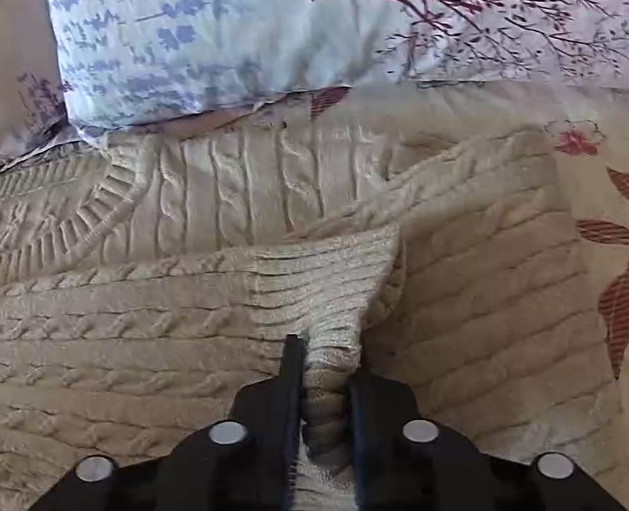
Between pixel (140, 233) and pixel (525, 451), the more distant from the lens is pixel (140, 233).
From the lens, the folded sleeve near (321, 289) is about 0.134 m away.
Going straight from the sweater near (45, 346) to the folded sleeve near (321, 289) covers 0.118 m.
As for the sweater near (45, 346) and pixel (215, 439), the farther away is the sweater near (45, 346).
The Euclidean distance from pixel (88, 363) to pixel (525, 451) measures 0.145 m.
